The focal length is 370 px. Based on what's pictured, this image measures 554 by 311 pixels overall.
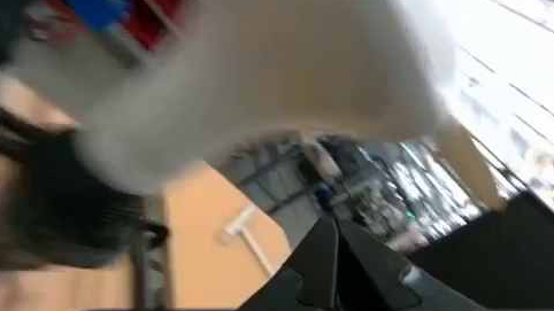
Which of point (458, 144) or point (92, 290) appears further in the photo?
point (458, 144)

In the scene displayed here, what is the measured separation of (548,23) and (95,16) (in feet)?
10.71

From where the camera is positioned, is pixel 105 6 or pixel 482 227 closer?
pixel 482 227

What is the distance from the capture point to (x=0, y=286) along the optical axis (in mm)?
427

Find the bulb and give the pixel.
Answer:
(260, 62)

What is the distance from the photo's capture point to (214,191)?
111.2 cm

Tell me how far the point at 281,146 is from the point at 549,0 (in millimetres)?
2493

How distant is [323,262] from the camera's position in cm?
7.3

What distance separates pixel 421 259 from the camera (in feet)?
4.19

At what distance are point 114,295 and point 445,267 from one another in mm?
1068

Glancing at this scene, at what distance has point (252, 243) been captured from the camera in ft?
3.65

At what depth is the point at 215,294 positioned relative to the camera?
2.610 feet

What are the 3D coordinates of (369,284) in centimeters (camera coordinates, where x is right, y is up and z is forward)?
(1.7, -2.4, 6.7)

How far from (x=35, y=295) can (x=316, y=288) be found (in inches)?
20.28

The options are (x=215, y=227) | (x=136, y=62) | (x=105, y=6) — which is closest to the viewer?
(x=215, y=227)

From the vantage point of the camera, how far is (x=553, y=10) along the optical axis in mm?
2690

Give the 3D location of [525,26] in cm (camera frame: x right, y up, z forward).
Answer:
(211.6, 109.5, 303.7)

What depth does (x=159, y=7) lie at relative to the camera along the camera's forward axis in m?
2.96
